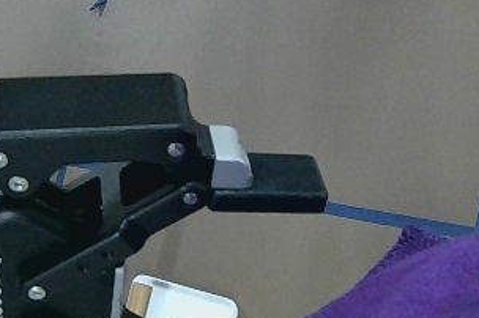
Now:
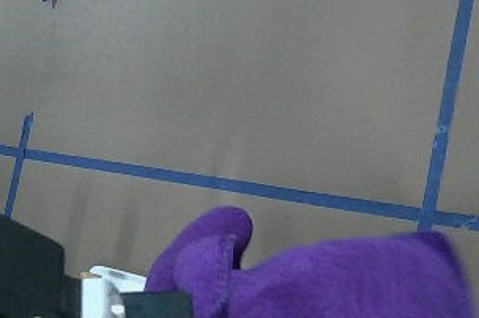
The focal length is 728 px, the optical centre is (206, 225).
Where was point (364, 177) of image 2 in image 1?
[416, 195]
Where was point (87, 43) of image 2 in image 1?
[134, 53]
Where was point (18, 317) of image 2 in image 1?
moved
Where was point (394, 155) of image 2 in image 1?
[447, 173]
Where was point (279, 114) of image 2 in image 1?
[329, 129]
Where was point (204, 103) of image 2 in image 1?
[252, 116]
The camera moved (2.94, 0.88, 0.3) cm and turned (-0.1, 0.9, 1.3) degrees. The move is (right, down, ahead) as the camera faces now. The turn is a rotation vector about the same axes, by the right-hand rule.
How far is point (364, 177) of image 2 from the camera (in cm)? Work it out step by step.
In image 1: (416, 195)
Lens distortion: small
With the camera's turn undone = (416, 195) rotated by (0.1, -0.9, -1.3) degrees = (403, 189)
Parallax in x = 403 − 364 = 39 px
Pixels from centre = 403 − 206 = 197 px
Depth = (focal length × move right − pixels from centre × move ahead) / parallax = (728 × 2.94 − 197 × 0.3) / 39 = (2140.32 − 59.1) / 39 = 2081.22 / 39 = 53.4 cm
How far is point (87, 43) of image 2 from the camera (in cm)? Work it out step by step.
In image 1: (134, 53)
Lens distortion: small
With the camera's turn undone = (134, 53) rotated by (0.1, -0.9, -1.3) degrees = (118, 53)
Parallax in x = 118 − 87 = 31 px
Pixels from centre = 118 − 206 = -88 px
Depth = (focal length × move right − pixels from centre × move ahead) / parallax = (728 × 2.94 − (-88) × 0.3) / 31 = (2140.32 − (-26.4)) / 31 = 2166.72 / 31 = 69.9 cm
